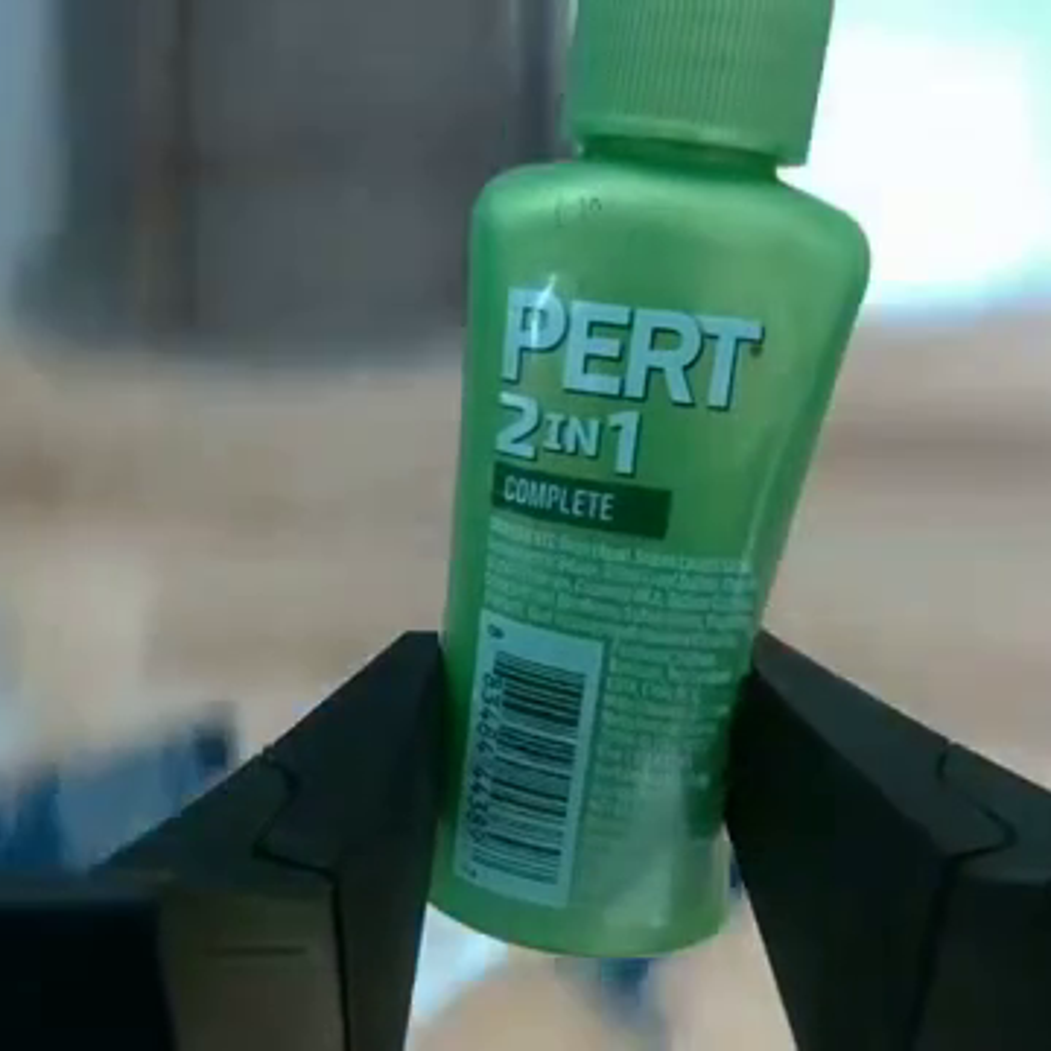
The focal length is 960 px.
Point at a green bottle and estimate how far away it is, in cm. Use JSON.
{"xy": [667, 272], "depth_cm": 7.5}
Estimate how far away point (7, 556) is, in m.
0.320
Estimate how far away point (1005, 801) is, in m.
0.065
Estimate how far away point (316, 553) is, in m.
0.305
